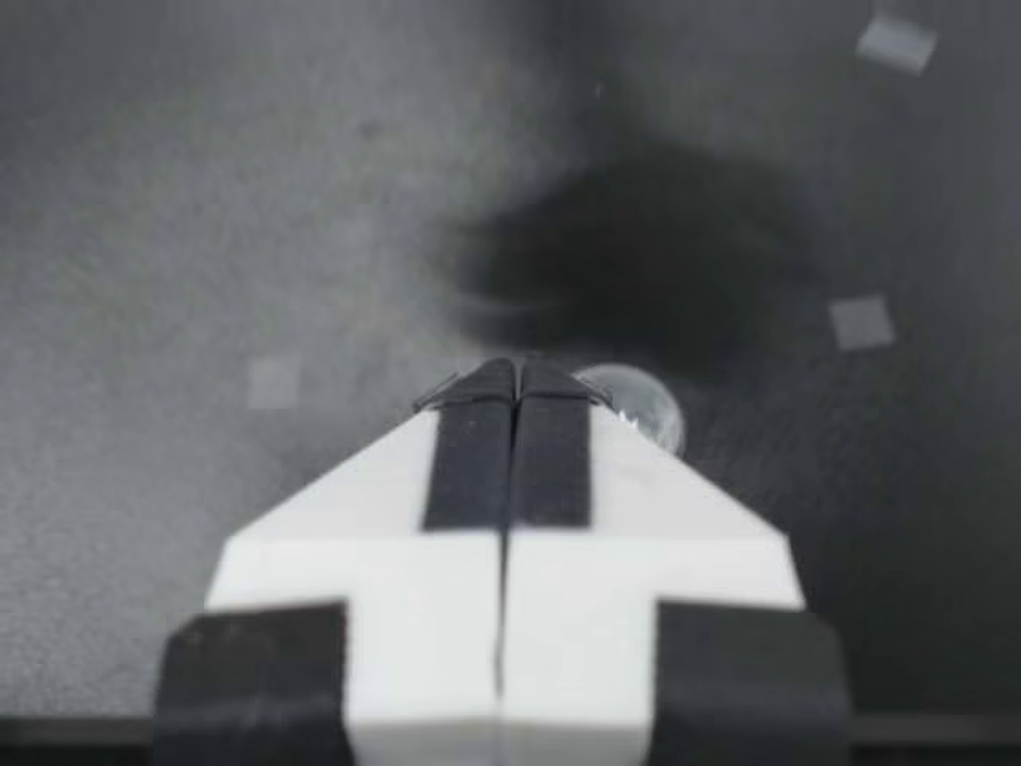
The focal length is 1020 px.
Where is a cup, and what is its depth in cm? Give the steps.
Position in the image: (642, 409)
Opposite edges: (598, 364), (685, 434)
Apparent span = sqrt((685 - 598)^2 + (434 - 364)^2) = 112 px
Actual span: about 4.0 cm
Depth = focal length * actual span / apparent span = 1020 * 4.0 / 112 = 36.4 cm
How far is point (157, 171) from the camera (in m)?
0.431
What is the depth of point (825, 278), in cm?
37.4
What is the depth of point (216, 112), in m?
0.442
